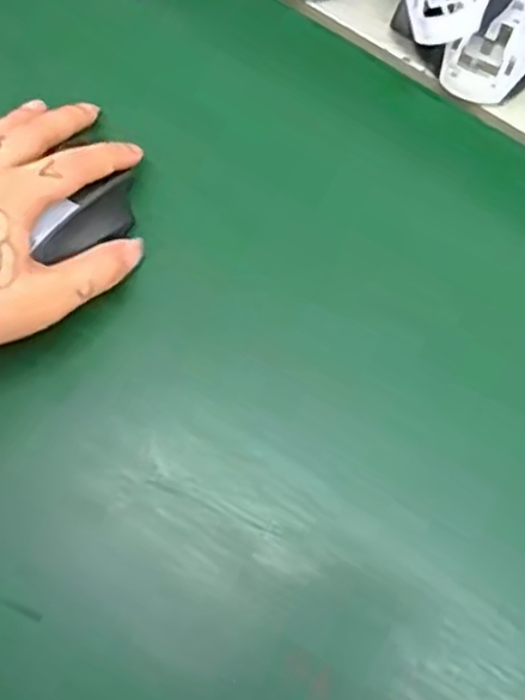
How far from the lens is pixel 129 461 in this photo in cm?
41.5

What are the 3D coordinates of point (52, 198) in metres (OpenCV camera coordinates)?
(-0.099, -0.073, 0.366)

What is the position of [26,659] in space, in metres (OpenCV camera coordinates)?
(-0.102, 0.134, 0.382)

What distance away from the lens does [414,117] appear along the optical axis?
421 mm

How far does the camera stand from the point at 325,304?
43.5cm

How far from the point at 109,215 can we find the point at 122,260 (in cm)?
2.7

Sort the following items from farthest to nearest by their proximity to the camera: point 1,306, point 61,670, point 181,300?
point 181,300 > point 61,670 > point 1,306

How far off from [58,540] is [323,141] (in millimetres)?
245

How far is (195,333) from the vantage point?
0.43 m

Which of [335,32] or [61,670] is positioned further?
[335,32]

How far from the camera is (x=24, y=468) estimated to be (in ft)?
1.31

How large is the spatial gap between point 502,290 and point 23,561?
27.8 centimetres

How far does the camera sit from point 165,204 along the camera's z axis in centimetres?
41.5

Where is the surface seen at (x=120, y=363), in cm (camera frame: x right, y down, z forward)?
(-7.3, 0.5, 41.5)

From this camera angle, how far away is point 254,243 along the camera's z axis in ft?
1.40

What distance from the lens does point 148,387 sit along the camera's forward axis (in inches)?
16.51

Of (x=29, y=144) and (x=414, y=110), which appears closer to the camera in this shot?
(x=29, y=144)

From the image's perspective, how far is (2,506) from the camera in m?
0.39

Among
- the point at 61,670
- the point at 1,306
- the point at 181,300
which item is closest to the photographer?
the point at 1,306

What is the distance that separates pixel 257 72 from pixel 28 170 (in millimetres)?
139

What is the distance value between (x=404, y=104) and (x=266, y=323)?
14.9cm

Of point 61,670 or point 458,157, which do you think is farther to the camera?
point 458,157

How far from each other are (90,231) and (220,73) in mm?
116
